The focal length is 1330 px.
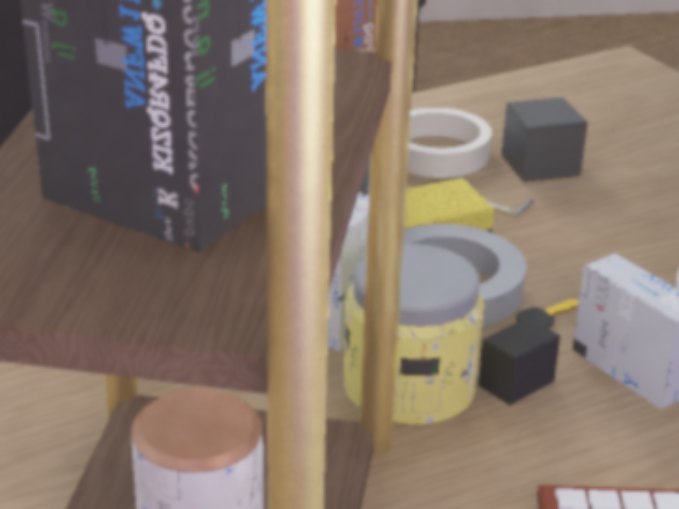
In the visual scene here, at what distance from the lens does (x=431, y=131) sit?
50.06 inches

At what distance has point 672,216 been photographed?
1.148 m

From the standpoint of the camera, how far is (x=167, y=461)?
0.642 m

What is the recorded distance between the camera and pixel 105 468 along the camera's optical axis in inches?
32.21

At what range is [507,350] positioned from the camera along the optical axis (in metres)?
0.901

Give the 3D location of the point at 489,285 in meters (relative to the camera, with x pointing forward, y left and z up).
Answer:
(1.002, -0.110, -0.023)

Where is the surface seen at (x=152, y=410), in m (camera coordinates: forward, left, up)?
(0.673, 0.095, -0.080)

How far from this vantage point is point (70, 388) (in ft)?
3.008

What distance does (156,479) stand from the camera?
0.649m

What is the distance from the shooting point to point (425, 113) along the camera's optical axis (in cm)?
126.0

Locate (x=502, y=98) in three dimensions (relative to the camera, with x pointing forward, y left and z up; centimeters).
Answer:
(134.9, -16.0, 15.4)

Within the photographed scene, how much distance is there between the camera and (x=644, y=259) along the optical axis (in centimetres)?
108.6
